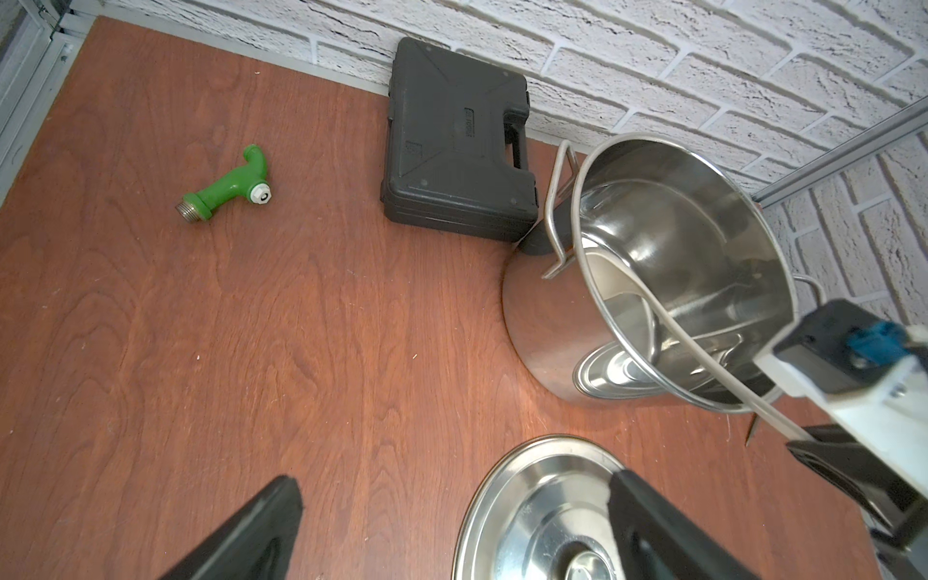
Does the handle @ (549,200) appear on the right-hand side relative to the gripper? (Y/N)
Y
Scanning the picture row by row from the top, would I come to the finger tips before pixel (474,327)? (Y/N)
N
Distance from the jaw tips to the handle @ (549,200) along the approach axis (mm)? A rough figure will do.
204mm
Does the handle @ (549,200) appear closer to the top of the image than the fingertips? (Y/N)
Y
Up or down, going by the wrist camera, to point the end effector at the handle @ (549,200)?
Up
